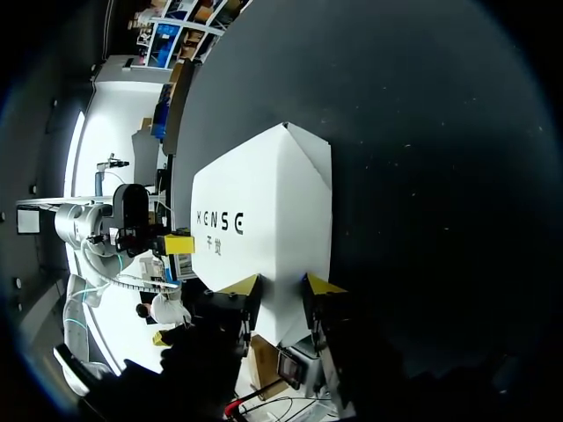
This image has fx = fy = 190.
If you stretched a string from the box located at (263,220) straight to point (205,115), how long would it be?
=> I get 37.2 centimetres.
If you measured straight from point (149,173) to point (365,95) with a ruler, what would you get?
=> The distance is about 318.3 centimetres.
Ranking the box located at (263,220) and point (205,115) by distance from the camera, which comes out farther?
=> I think point (205,115).
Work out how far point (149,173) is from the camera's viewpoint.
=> 233.9 centimetres or so.
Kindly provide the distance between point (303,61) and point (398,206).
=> I'd say 15.3 centimetres.
